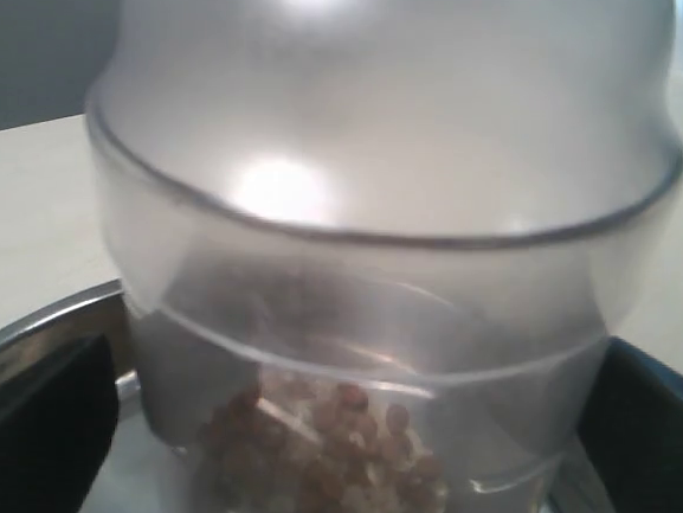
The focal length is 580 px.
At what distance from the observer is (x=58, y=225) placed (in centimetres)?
33.1

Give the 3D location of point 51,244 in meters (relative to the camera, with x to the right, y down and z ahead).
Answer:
(-0.156, -0.007, 0.315)

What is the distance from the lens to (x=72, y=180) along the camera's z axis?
37.6cm

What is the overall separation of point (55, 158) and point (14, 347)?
23.6cm

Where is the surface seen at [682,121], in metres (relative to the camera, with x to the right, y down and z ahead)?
(0.316, -0.126, 0.542)

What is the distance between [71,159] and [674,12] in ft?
2.85

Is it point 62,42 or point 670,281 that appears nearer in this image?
point 670,281

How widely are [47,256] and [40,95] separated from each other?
1.802 ft

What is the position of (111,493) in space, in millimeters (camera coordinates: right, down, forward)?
(-81, 84, 214)

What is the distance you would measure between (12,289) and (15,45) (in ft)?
1.83

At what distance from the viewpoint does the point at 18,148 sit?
0.41m

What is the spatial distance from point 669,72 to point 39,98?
30.18 inches

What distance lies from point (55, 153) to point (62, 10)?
41.6 centimetres

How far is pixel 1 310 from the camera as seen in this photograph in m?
0.27

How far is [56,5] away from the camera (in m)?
0.71

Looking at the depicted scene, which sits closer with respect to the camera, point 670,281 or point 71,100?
point 670,281

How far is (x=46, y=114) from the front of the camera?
2.527 ft

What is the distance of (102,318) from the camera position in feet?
0.76

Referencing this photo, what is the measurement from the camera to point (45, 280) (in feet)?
0.95

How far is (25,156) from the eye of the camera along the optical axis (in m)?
0.40
